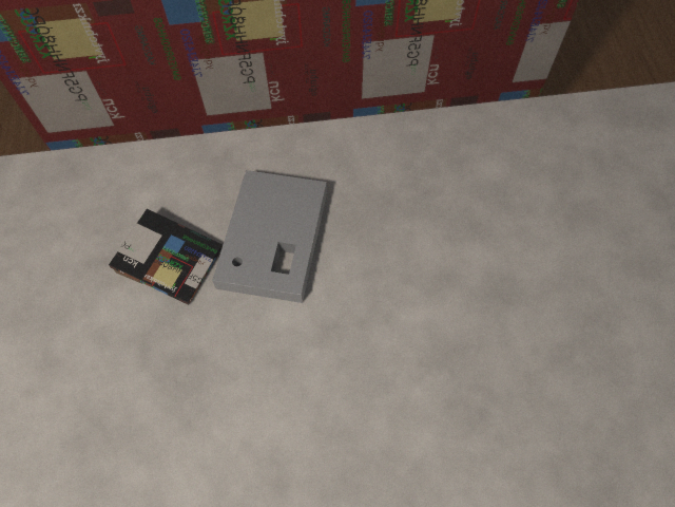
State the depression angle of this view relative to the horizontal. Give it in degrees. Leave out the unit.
62
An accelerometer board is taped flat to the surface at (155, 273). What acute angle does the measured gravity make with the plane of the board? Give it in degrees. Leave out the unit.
80
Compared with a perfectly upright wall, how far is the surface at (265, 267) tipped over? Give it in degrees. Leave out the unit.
89
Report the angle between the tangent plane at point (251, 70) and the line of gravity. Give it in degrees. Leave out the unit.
0
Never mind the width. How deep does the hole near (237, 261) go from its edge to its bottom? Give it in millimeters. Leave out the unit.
16
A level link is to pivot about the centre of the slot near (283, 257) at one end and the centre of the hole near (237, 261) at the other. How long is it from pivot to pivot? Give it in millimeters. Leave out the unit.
54
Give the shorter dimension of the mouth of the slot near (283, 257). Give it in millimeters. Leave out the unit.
22
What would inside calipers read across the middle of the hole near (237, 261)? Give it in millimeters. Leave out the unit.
12
